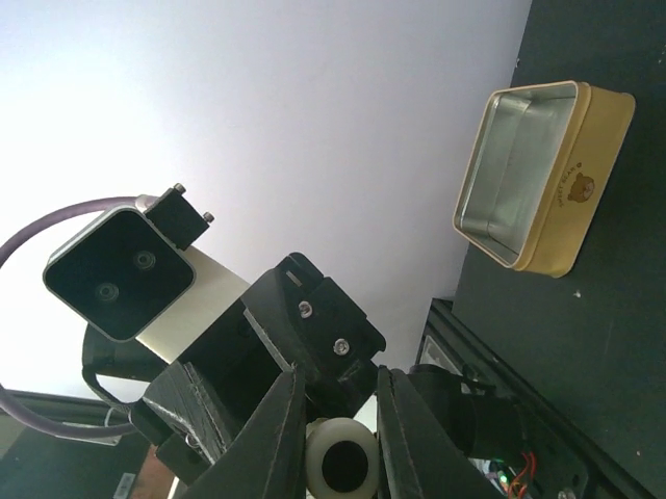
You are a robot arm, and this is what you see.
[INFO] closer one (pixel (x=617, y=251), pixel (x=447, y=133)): Pixel (x=617, y=251).
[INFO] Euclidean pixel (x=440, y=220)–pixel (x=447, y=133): 6 inches.
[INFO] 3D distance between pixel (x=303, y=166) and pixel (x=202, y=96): 7 inches.
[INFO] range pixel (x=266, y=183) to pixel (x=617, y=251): 19 inches.
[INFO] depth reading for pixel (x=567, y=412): 15 inches.
